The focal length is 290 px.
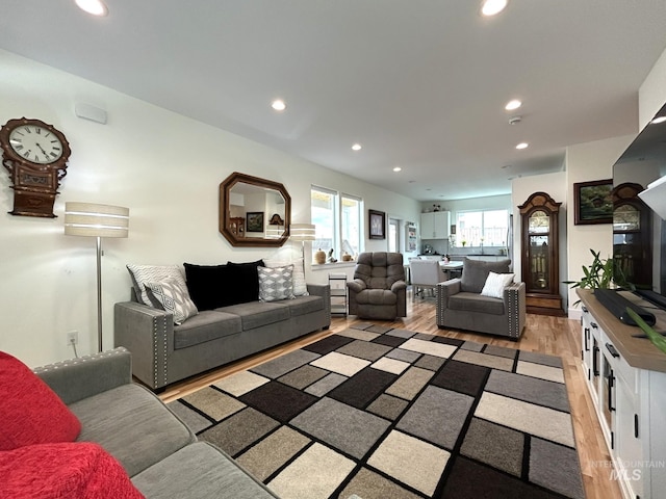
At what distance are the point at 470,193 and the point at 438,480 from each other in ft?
26.4

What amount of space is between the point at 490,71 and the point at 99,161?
3.48 metres

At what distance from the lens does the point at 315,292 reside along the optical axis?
3941 mm

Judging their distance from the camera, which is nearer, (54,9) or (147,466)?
(147,466)

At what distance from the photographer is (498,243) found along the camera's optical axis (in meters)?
8.59

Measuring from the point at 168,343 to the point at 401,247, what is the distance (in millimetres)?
7037

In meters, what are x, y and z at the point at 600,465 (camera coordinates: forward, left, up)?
(1.49, -1.36, -1.10)

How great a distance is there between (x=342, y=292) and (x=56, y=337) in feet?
11.3

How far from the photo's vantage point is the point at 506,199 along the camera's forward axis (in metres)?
8.38

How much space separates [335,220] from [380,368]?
11.7 ft

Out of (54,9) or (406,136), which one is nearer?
(54,9)

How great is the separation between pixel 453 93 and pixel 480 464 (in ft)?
9.44

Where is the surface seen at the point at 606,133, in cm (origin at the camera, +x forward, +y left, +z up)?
(377, -352, 149)

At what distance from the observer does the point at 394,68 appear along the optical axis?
236 cm

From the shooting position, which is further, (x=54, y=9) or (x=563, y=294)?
(x=563, y=294)

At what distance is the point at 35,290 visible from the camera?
2.31 meters

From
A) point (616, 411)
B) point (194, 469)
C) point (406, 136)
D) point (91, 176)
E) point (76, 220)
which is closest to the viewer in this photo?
point (194, 469)

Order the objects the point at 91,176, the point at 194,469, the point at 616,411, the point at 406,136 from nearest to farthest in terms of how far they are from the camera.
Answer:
1. the point at 194,469
2. the point at 616,411
3. the point at 91,176
4. the point at 406,136

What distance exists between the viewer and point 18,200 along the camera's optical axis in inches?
86.8

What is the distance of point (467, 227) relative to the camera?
915 cm

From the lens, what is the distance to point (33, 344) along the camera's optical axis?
2.30m

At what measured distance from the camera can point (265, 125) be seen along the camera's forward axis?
11.4 ft

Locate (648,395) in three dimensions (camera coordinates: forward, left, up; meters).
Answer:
(1.07, -1.15, -0.53)
